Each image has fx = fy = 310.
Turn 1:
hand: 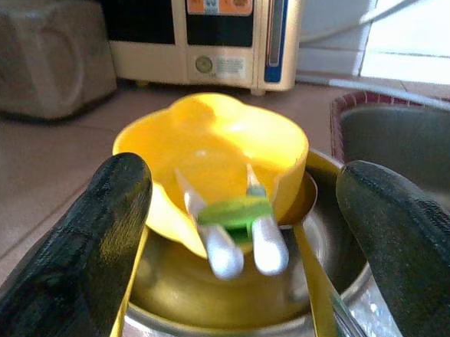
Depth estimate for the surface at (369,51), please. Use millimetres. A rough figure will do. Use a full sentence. Measured from the camera, the surface at (369,51) is 446 millimetres away.
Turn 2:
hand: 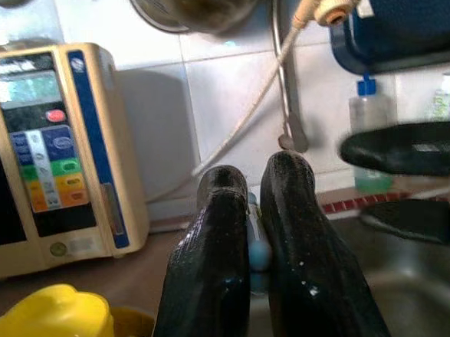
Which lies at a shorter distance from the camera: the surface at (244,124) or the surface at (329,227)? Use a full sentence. In the comparison between the surface at (244,124) and the surface at (329,227), the closer to the camera is the surface at (329,227).
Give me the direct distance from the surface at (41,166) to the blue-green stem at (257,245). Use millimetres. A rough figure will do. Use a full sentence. The surface at (41,166) and the blue-green stem at (257,245) are 378 millimetres apart.
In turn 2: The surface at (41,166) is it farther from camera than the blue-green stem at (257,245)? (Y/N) Y.
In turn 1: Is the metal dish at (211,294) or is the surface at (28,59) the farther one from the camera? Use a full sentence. Out of the metal dish at (211,294) and the surface at (28,59), the one further from the camera is the surface at (28,59).
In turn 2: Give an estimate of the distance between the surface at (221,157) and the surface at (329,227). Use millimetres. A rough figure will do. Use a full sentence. The surface at (221,157) and the surface at (329,227) are 499 millimetres apart.
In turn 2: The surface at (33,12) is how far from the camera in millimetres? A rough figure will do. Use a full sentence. Along the camera's viewing axis, the surface at (33,12) is 503 millimetres out.
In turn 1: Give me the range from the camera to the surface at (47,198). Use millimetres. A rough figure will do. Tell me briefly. The depth at the surface at (47,198) is 223 millimetres.
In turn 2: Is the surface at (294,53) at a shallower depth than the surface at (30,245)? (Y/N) N.
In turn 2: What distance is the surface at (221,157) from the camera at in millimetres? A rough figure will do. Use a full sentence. In camera coordinates, the surface at (221,157) has a depth of 566 millimetres.
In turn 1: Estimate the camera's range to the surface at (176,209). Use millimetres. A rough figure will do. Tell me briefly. The depth of the surface at (176,209) is 135 millimetres.
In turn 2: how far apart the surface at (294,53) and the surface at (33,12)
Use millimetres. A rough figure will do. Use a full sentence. The distance from the surface at (294,53) to the surface at (33,12) is 445 millimetres.
